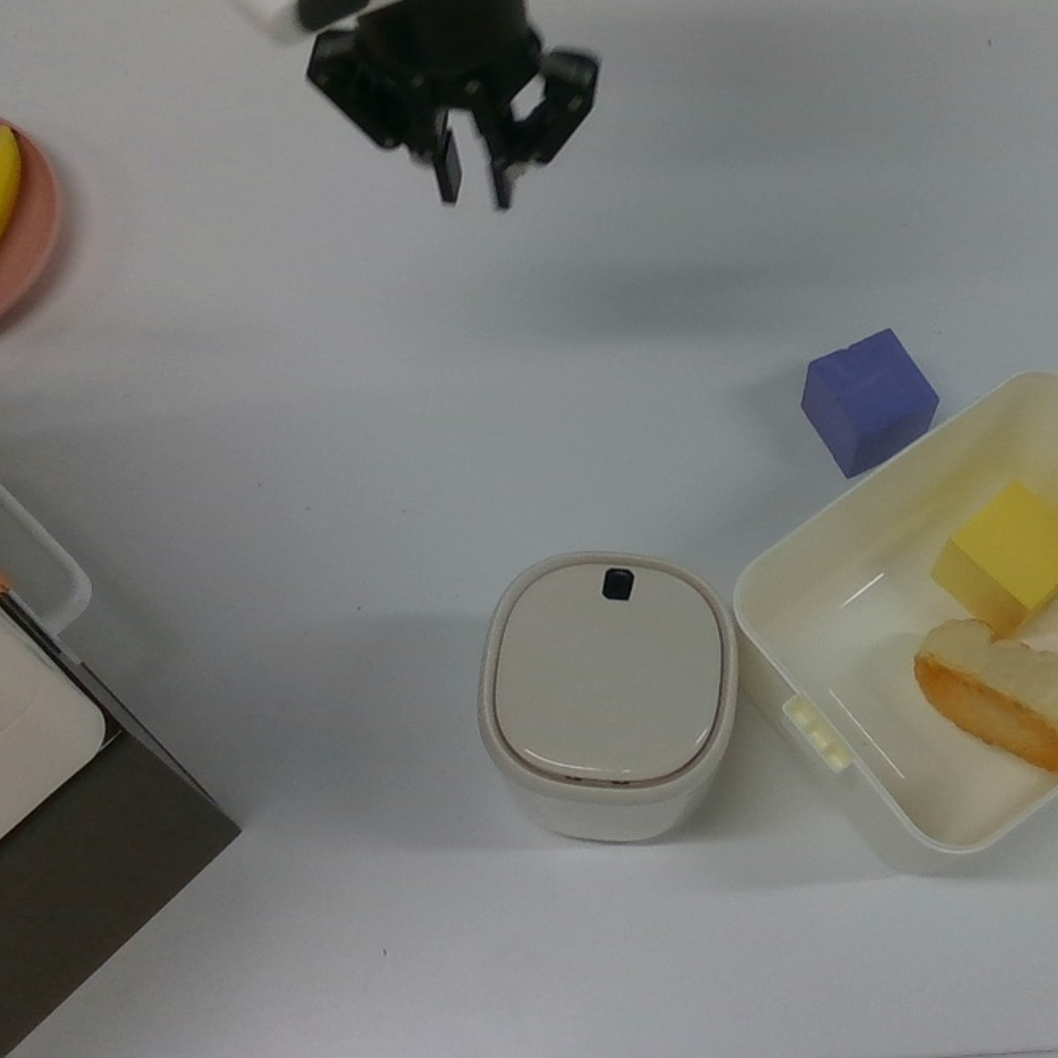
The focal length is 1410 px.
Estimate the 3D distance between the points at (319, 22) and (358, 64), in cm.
11.7
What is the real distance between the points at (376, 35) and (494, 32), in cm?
4.9
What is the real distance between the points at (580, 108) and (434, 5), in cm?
9.9
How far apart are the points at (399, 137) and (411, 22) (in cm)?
11.7
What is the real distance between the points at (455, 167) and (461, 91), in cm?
9.3
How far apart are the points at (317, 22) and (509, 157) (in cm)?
16.3
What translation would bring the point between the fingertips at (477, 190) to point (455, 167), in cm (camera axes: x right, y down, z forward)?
-1.0, -1.0, -0.9
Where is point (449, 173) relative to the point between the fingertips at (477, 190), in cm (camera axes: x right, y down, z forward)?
-1.2, -0.5, -1.8
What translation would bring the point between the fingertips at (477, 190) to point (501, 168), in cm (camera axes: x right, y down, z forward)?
1.6, -0.4, -3.1
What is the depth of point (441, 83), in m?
0.638
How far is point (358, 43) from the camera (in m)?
0.624
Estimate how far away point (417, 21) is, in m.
0.568
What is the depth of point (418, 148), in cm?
68.3
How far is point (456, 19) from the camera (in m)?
0.570
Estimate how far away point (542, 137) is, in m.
0.663
